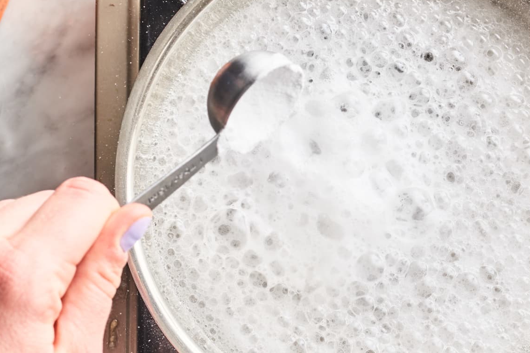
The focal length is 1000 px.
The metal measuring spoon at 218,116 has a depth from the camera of 365mm.
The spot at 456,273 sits 388mm from the camera.
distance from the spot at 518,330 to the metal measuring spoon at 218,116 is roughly 145mm
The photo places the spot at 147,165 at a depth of 388mm.
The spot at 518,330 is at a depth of 388mm.
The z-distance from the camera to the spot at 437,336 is 387mm.
